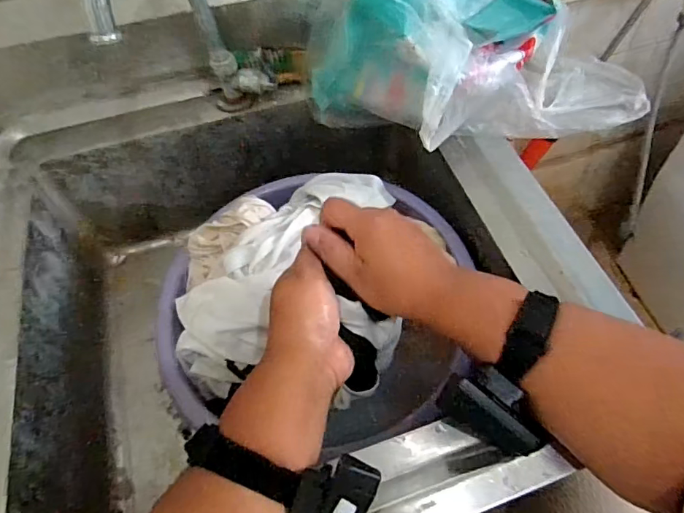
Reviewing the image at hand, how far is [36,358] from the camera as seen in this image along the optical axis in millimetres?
469

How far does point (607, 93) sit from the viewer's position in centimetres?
52.1

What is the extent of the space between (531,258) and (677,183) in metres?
0.681

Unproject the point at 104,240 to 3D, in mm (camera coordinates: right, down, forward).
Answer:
(-327, -25, 693)

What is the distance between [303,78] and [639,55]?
0.687 metres

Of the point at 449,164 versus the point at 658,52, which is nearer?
the point at 449,164

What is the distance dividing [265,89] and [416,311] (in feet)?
1.131

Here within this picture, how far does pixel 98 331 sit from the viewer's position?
622mm

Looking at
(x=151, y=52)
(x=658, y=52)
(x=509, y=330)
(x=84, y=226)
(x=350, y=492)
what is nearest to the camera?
(x=350, y=492)

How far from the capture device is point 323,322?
1.190 ft

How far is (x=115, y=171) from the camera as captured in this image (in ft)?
1.966

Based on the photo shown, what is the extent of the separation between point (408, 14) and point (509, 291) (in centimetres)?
24.9

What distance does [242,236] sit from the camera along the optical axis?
515 mm

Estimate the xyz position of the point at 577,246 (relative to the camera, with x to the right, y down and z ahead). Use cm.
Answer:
(22.2, -1.1, 45.3)

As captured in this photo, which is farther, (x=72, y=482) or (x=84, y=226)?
(x=84, y=226)

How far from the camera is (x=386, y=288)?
36.8cm

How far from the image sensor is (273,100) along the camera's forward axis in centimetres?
59.9

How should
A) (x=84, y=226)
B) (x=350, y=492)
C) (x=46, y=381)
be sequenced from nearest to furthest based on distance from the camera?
(x=350, y=492), (x=46, y=381), (x=84, y=226)

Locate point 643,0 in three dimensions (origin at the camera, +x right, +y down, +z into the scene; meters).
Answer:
(0.486, -0.413, 0.740)

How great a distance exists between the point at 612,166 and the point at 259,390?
3.573ft

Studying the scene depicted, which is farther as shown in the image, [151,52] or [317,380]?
[151,52]

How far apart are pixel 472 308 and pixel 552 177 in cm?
96.6

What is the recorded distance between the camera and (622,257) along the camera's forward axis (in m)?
1.183
